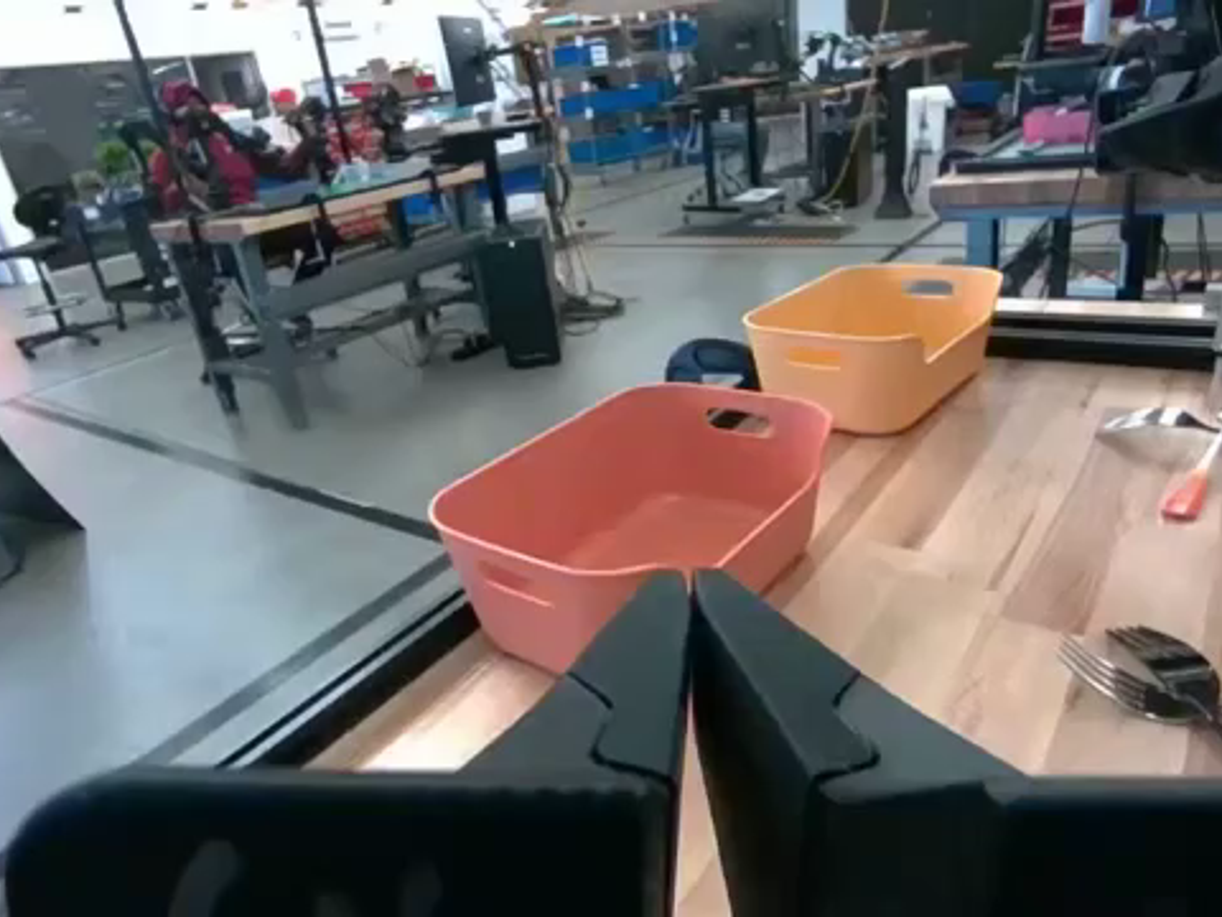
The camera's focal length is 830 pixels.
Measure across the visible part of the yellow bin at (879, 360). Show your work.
True size ≈ 18.6 cm
Edges: (752, 348), (983, 348)
Size in pixels = 983 - 752 = 231 px
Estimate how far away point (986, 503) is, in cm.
49.7
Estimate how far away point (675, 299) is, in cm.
428.6
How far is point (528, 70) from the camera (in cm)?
449.8
